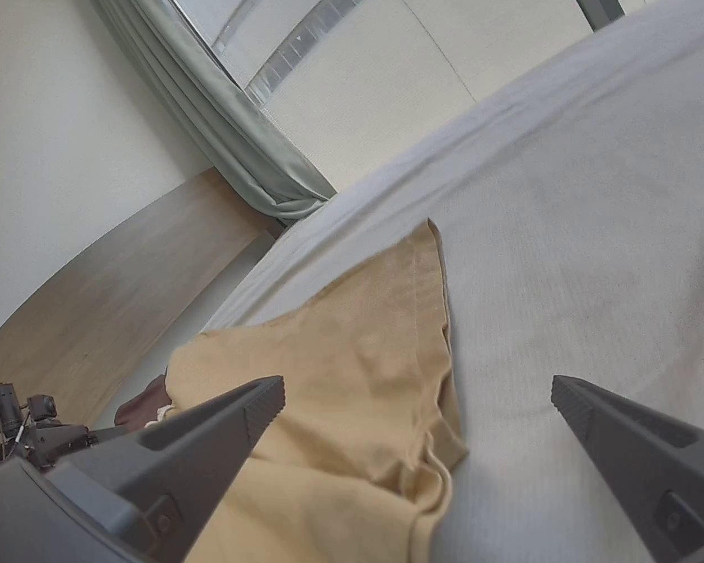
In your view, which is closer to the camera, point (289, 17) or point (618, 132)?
point (618, 132)

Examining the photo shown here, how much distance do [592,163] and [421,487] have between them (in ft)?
0.753

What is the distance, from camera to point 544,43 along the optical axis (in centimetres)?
64.9

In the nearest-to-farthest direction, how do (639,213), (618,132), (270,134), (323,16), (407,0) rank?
(639,213) < (618,132) < (407,0) < (323,16) < (270,134)

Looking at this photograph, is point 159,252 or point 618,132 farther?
point 159,252

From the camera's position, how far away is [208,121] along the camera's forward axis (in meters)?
1.124

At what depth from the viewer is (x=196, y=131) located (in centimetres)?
116.8

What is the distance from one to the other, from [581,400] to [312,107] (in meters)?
1.336

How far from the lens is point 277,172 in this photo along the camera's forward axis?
1.222 metres

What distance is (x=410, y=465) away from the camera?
10.8 centimetres

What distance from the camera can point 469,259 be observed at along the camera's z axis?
0.640ft

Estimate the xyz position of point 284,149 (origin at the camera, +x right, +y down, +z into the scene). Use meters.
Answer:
(-0.315, -0.560, 1.189)

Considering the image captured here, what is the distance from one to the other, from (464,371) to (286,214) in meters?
1.240

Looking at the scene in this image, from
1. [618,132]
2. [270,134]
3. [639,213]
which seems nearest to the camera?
[639,213]

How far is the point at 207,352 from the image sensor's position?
392 millimetres

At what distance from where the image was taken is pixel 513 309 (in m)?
0.136

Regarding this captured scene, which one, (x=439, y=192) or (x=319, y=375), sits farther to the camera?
(x=439, y=192)

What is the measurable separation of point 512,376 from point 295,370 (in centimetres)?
17.6

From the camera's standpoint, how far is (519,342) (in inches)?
4.72

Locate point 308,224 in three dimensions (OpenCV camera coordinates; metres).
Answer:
(-0.163, -0.206, 1.061)

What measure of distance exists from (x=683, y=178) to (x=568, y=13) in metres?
1.119

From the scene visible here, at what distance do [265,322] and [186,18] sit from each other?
1.620 metres

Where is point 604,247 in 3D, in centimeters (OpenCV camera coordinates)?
(12.5, -1.3, 10.9)
